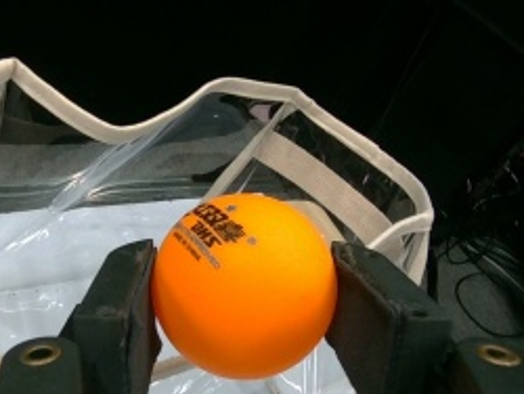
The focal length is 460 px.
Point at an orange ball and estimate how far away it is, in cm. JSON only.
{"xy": [244, 286], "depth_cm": 6.9}
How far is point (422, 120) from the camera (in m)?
1.300
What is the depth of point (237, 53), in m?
1.169
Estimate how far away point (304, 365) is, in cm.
38.6
